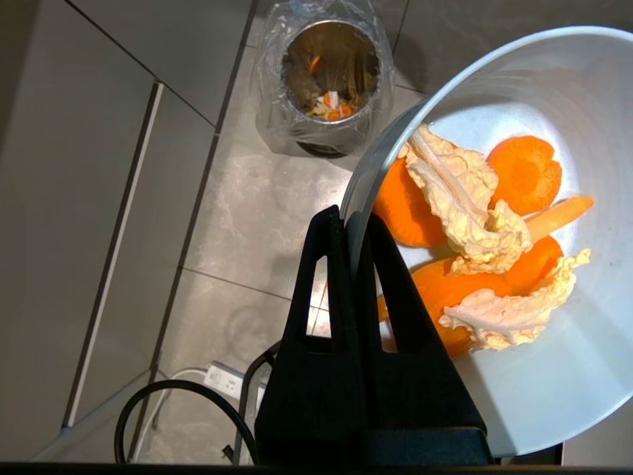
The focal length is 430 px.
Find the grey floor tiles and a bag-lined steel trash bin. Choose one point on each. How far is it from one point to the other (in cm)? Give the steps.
Grey floor tiles: pixel (256, 218), depth ~ 109.7 cm
Bag-lined steel trash bin: pixel (326, 80), depth ~ 99.3 cm
Difference in the image plane ~ 36.2 cm
Depth difference = 109.7 - 99.3 = 10.4 cm
Distance = sqrt(difference in the image plane**2 + depth difference**2) = sqrt(36.2**2 + 10.4**2) = 37.7 cm
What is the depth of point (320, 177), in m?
1.084
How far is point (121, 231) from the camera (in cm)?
68.5
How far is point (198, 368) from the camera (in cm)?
112.3
